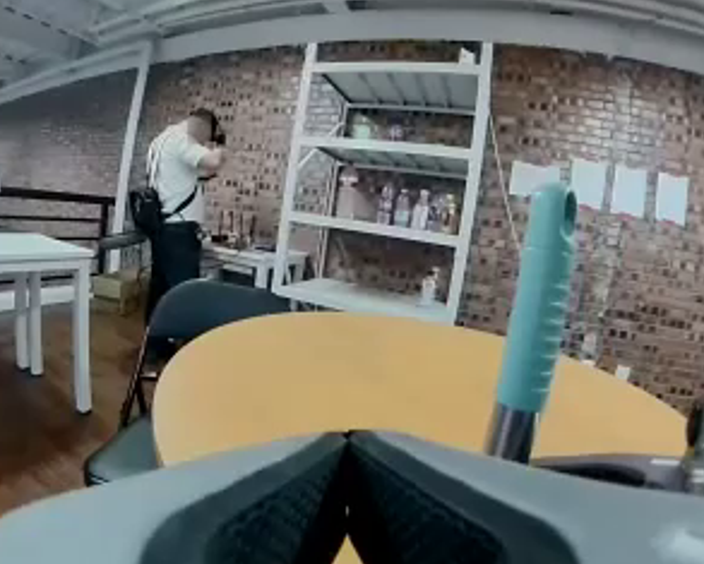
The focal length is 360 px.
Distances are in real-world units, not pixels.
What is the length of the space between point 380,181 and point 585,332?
66.83 inches

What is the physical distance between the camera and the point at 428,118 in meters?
2.316

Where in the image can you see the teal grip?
(541,291)

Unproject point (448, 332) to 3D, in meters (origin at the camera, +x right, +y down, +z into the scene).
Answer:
(0.296, 0.157, 1.096)

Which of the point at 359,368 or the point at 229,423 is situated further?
the point at 359,368

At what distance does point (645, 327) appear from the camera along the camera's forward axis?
77.57 inches

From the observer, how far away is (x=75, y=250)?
54.98 inches

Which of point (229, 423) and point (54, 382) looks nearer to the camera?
point (229, 423)

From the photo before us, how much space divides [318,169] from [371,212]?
70.6 centimetres

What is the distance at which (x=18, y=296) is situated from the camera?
158.9 centimetres

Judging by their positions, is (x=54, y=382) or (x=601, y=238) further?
(x=601, y=238)

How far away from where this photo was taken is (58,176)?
3.614 metres

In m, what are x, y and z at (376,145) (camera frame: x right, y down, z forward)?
(0.126, -0.712, 1.800)

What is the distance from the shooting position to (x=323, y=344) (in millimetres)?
828

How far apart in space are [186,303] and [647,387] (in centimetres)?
271.2

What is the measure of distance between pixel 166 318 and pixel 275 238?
179.9 cm

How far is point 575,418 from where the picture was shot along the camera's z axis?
590 millimetres

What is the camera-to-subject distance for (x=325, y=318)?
103.2 centimetres
